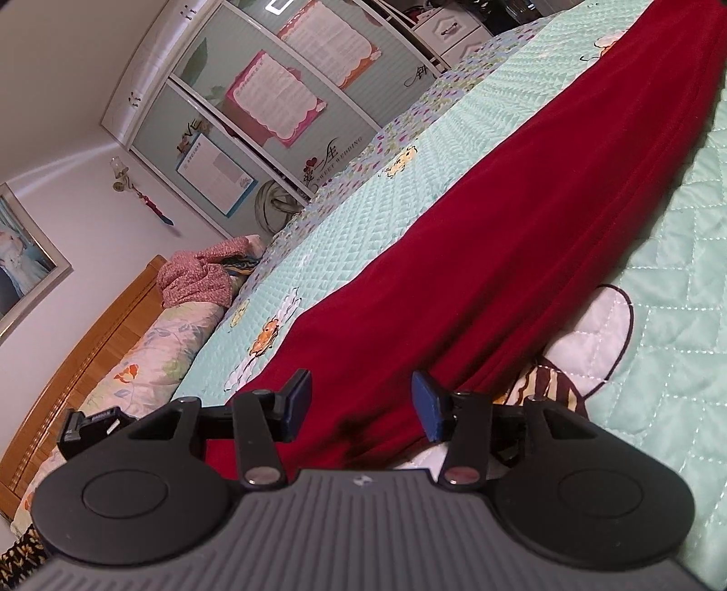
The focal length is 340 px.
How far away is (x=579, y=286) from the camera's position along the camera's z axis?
96 millimetres

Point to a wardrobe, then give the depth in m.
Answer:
[255, 105], 1.909 m

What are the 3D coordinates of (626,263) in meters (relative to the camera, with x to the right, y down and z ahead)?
(0.091, -0.012, 0.092)

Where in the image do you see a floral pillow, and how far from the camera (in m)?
[154,358], 0.928 m

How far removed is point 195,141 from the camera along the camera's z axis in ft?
6.783

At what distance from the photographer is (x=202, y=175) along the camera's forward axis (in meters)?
2.231

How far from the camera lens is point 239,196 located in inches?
91.19

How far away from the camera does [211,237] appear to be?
2.432m

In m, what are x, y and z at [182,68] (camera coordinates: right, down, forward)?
(-1.332, -1.662, 1.729)

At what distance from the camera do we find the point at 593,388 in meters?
0.079

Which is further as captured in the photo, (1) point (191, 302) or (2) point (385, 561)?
(1) point (191, 302)

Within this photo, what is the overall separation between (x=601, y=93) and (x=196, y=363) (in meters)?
1.031

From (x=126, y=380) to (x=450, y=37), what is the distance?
7.719ft

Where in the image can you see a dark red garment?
[522, 218]

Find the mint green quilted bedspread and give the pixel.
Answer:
(672,318)

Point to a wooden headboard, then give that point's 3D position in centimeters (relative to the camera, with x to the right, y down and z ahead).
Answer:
(91, 336), at (-132.4, 18.1, 120.5)

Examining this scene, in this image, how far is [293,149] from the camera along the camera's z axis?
2.087 meters

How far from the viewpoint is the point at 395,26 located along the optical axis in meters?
1.562

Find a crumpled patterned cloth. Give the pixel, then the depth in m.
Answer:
(199, 277), 1.264 m

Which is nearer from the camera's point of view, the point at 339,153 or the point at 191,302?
the point at 191,302

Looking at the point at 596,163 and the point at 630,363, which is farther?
the point at 596,163

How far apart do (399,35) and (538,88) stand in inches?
76.40

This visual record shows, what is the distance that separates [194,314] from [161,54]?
2.084 metres
